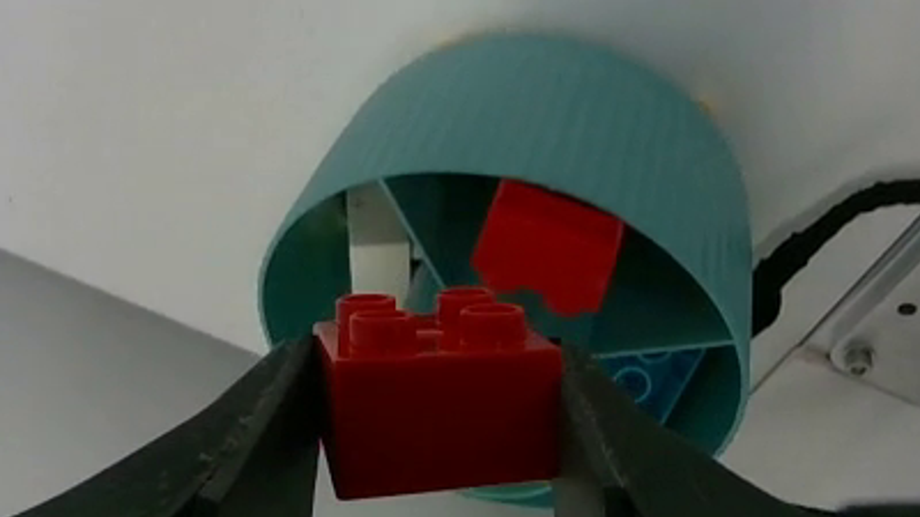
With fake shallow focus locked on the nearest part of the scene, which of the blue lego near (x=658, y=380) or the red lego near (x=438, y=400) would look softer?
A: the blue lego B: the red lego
A
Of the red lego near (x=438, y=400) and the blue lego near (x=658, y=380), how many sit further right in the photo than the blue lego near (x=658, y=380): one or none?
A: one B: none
B
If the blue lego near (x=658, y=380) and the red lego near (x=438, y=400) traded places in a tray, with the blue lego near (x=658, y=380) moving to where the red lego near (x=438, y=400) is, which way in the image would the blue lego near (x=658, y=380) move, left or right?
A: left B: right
A
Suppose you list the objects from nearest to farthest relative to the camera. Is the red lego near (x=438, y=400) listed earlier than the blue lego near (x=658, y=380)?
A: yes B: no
A
